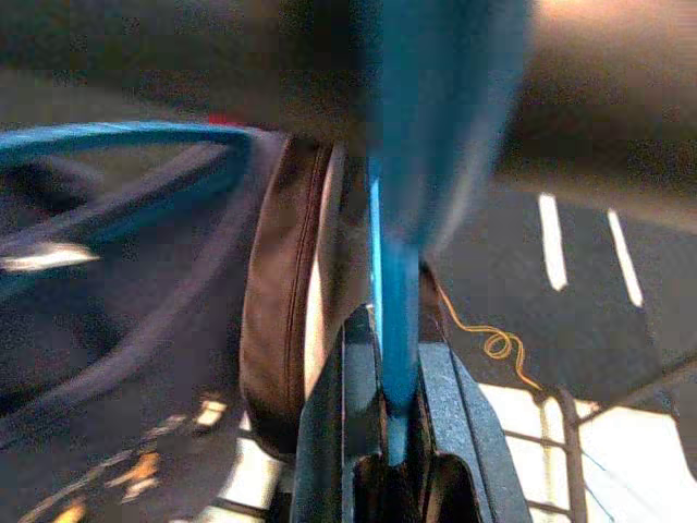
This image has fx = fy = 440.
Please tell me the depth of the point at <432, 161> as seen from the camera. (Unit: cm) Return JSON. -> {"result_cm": 7.1}
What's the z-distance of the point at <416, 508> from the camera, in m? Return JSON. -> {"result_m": 0.072}
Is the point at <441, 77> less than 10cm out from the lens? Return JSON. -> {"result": true}
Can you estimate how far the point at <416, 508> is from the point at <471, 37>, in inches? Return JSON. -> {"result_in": 2.9}
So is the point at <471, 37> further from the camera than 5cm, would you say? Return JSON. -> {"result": true}
